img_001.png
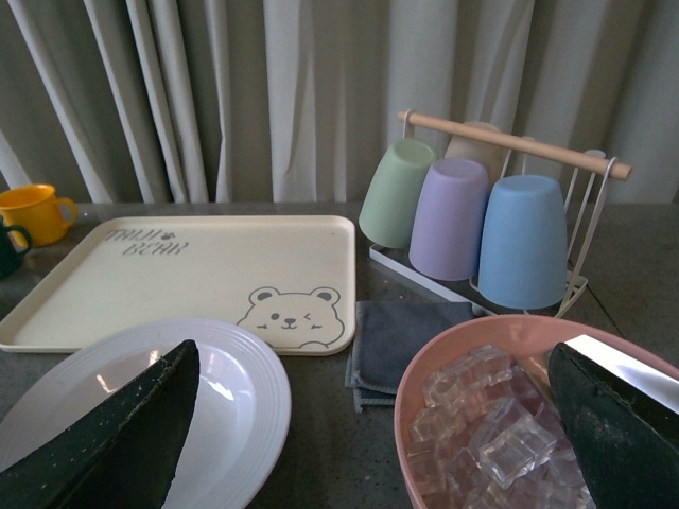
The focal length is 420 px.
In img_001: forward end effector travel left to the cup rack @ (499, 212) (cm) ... 25.7
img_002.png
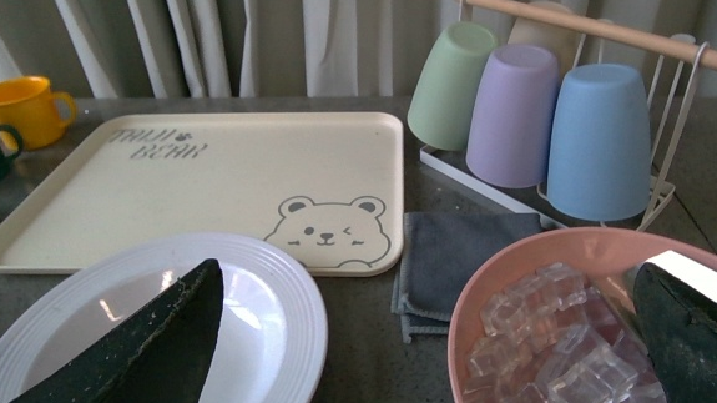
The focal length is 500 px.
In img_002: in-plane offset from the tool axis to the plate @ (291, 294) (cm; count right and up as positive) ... -7.8, -18.8
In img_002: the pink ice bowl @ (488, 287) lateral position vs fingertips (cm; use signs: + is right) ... 5.0
